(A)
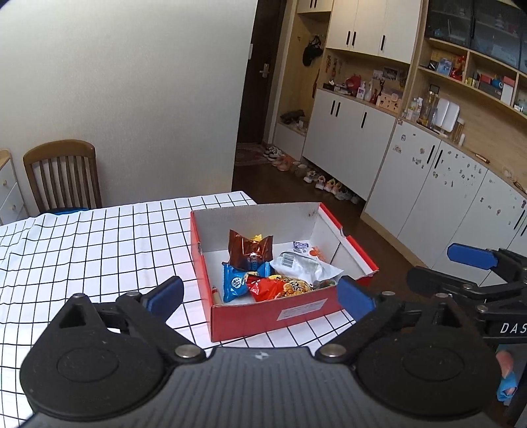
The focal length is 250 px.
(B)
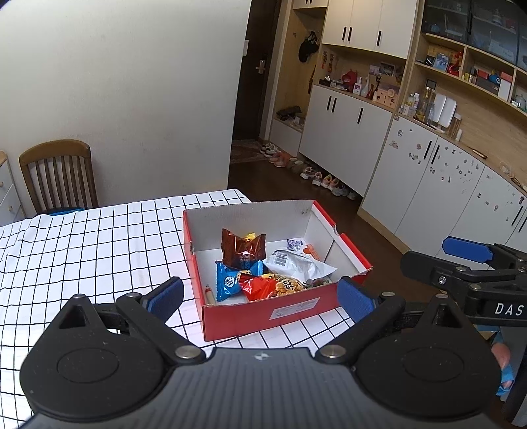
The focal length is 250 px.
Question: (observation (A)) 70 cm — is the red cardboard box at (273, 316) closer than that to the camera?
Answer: yes

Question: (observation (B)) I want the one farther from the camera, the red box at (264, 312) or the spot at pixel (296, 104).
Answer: the spot at pixel (296, 104)

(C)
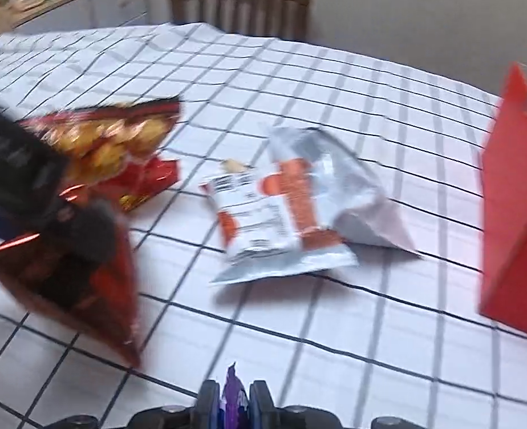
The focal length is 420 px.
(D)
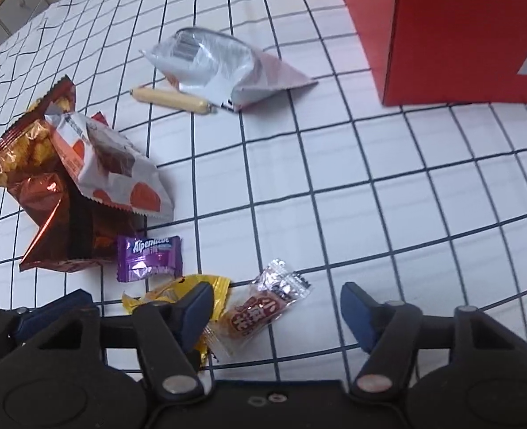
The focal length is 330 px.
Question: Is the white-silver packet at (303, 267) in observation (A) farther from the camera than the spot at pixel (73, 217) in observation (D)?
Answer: yes

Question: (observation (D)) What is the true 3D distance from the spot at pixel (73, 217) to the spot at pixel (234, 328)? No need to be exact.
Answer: 11 cm

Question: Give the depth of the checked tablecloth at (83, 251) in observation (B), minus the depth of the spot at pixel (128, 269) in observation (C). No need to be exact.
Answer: 24 cm

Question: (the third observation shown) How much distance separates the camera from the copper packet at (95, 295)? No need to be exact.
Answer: 18 cm

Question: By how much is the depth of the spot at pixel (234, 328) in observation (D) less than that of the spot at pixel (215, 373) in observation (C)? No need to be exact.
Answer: 3 cm

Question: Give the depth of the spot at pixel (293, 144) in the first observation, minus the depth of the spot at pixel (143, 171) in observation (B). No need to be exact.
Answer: 161 cm

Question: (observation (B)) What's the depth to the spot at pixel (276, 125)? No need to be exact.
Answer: 297 cm

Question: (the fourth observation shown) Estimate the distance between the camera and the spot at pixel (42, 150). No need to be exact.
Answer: 19 cm

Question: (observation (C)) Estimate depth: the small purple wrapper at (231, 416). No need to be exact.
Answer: 11 cm

